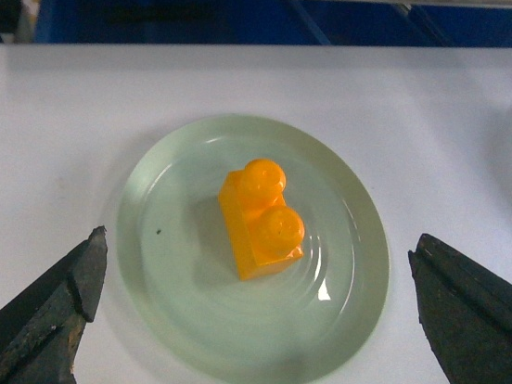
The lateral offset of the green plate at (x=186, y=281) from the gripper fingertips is 1.3 inches to the left.
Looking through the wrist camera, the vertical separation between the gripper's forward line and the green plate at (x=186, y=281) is 4.2 inches down.
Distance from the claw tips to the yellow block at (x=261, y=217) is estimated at 4.6 inches.
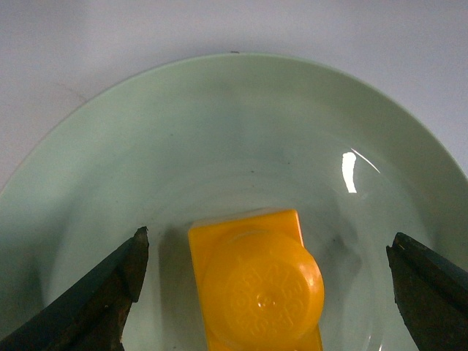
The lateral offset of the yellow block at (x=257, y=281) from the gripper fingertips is 0.2 inches to the left.
